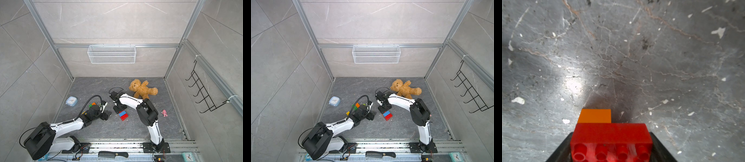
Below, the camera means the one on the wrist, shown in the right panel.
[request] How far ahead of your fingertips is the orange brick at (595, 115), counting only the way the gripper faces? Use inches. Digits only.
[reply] 0.5
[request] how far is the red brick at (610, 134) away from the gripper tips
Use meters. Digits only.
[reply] 0.015
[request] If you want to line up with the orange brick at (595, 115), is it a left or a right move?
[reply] left
